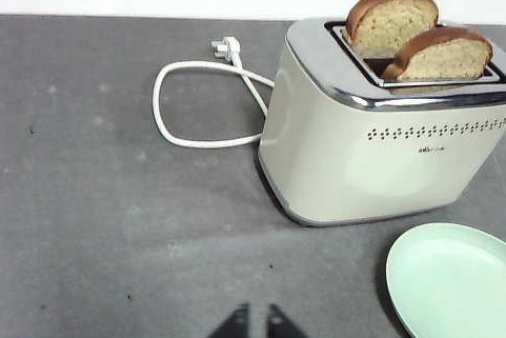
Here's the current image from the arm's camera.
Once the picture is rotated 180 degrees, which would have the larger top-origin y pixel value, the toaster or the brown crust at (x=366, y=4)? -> the brown crust
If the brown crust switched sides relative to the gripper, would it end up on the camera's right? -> no
